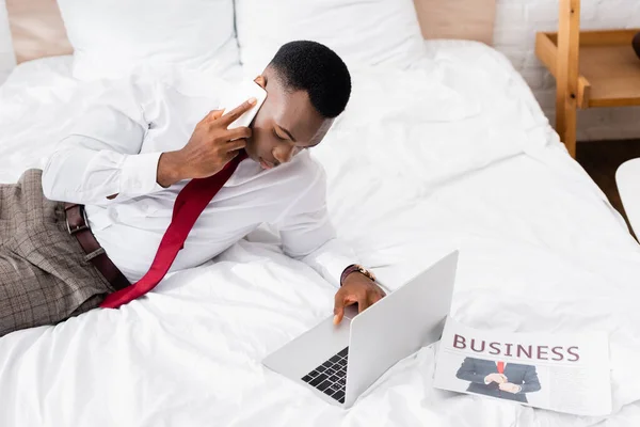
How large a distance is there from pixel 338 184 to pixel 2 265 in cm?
79

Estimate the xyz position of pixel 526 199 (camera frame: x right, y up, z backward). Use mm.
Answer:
(479, 33, -1708)

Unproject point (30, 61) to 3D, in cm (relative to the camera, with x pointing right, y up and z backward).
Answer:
(-94, 50, -240)

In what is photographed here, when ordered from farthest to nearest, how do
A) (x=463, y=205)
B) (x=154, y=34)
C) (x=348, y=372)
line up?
(x=154, y=34) > (x=463, y=205) > (x=348, y=372)

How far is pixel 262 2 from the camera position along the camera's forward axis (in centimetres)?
226

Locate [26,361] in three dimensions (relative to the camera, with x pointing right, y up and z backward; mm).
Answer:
(-459, -231, -1151)

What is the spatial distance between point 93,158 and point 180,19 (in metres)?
1.13

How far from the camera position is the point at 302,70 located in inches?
45.8

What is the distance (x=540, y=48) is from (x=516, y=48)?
0.12 meters

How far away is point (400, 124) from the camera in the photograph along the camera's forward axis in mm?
1981

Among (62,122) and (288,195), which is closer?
(288,195)

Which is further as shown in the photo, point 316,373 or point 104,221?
point 104,221

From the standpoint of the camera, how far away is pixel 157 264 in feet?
4.37

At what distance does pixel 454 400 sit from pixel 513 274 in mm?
415

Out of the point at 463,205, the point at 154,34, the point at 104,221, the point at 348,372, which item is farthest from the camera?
the point at 154,34

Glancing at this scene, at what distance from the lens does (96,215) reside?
54.6 inches

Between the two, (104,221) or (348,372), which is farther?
(104,221)

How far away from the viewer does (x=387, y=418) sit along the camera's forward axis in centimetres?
104

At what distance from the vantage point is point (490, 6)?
100 inches

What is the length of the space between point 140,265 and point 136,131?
0.25 metres

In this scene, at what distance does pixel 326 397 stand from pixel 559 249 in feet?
2.26

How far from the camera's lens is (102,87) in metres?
1.62

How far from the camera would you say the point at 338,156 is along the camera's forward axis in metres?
1.85
